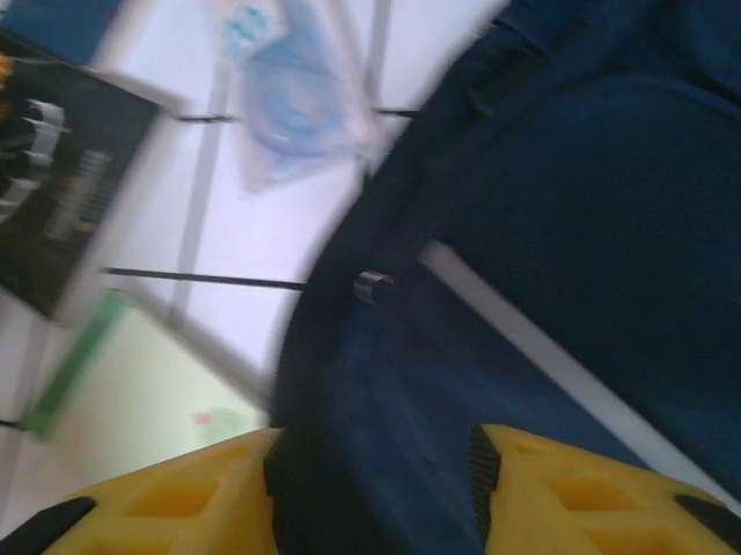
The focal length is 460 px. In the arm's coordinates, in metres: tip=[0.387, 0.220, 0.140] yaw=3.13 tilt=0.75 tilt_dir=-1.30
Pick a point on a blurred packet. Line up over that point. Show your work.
Blurred packet: at (290, 104)
Going straight down, the gripper lands at: (429, 430)
Offset right in the image: about -0.080 m
Offset up in the image: about 0.176 m
Image right, in the arm's axes = (cos(yaw), sin(yaw)) = (cos(3.13), sin(3.13)) = (-1.000, 0.012)
Image up, in the arm's axes = (-sin(yaw), cos(yaw)) = (-0.012, -1.000)
Move = offset right * image right + offset up * image up = -0.080 * (-1.000, 0.012) + 0.176 * (-0.012, -1.000) = (0.078, -0.177) m
Target = tip + move = (0.387, 0.220) + (0.078, -0.177) = (0.465, 0.043) m
Distance to move = sqrt(0.078^2 + (-0.177)^2) = 0.193 m
Lined up already (within 0.02 m)? 0.193 >= 0.02, so no
